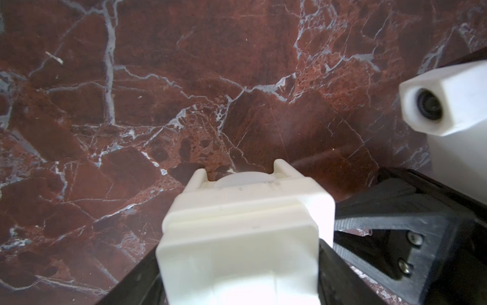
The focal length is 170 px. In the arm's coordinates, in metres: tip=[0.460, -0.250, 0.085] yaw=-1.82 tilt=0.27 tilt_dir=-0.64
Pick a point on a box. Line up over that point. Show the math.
Box: pixel (237, 224)
Going straight down, the gripper lands at: (242, 248)
Error right in the image ≈ -0.003 m
Error up in the image ≈ 0.022 m
Image right, in the arm's axes = (cos(yaw), sin(yaw)) = (cos(-1.82), sin(-1.82)) = (-0.247, -0.969)
Image up, in the arm's axes = (-sin(yaw), cos(yaw)) = (0.969, -0.247)
Move = error right × image right + error up × image up = -0.003 × (-0.247, -0.969) + 0.022 × (0.969, -0.247) = (0.022, -0.003) m
Target = tip + move = (0.460, -0.250) + (0.022, -0.003) = (0.482, -0.253) m
Length of the move = √(0.022² + (-0.003)²) = 0.022 m
Lined up before the move (within 0.02 m)? 0.022 ≥ 0.02, so no
